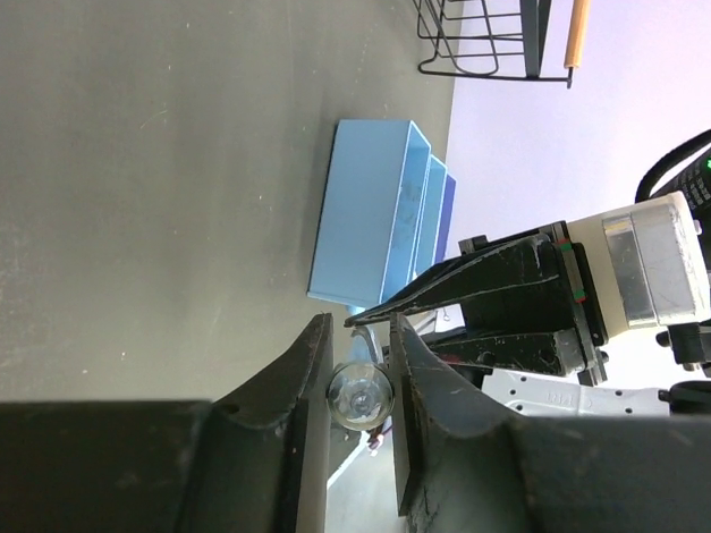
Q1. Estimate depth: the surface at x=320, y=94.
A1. about 376 mm

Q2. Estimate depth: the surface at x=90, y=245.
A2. about 206 mm

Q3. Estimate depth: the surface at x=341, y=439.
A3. about 525 mm

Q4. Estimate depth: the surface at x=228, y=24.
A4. about 265 mm

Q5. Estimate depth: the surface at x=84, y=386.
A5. about 214 mm

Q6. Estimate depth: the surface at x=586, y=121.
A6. about 768 mm

